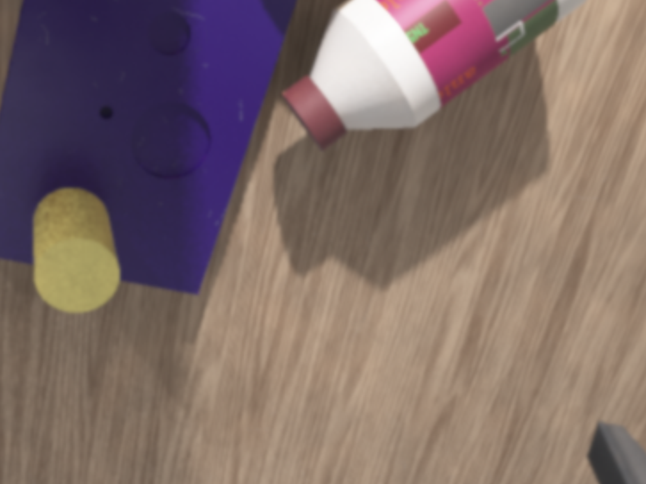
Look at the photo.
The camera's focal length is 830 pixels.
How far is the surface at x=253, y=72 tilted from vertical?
roughly 90°
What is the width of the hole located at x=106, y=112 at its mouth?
roughly 0.006 m
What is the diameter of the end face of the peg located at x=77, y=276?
roughly 0.032 m
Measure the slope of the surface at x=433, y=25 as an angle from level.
roughly 24°
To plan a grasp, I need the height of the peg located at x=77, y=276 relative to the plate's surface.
roughly 0.052 m
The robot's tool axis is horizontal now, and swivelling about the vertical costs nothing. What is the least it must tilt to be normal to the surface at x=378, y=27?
roughly 42°
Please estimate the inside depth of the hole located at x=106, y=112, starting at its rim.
roughly 0.006 m
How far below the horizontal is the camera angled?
roughly 59°
